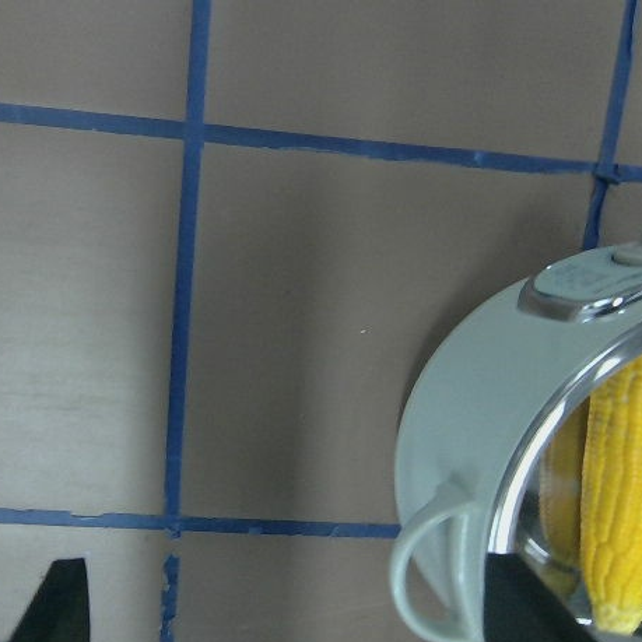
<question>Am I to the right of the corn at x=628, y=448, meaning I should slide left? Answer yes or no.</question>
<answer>No.</answer>
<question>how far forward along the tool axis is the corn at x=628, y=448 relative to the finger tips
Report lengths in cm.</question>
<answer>16.6</answer>
